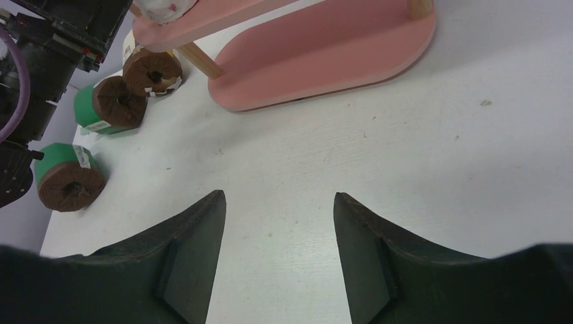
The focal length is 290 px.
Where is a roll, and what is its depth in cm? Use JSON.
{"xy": [70, 181], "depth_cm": 60.1}
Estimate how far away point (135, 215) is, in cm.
56.9
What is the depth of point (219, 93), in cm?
53.9
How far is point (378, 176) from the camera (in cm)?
37.7
